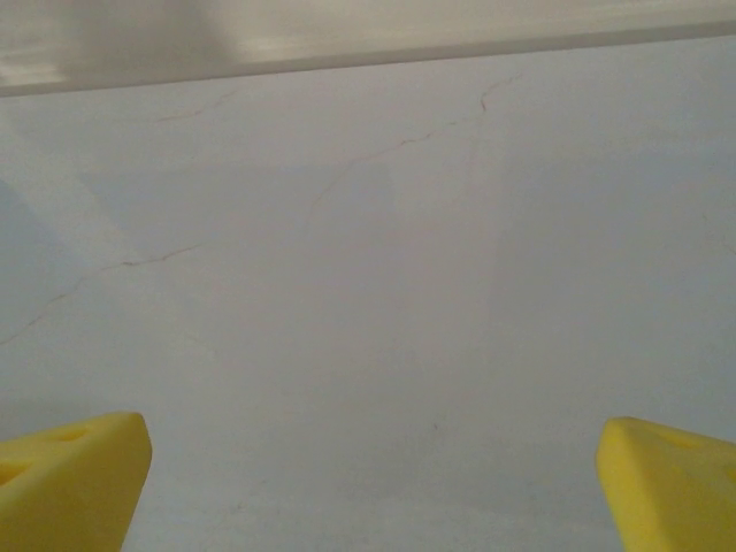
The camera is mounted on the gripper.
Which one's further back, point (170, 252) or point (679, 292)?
Point (170, 252).
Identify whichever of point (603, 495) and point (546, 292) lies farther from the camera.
Point (546, 292).
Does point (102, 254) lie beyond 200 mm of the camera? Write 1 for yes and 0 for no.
1
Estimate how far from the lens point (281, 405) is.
189 mm.
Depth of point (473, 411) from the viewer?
176 mm.
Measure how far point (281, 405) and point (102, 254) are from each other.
165 mm.
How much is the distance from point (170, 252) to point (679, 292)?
262 mm.
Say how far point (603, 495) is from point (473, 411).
50 mm.
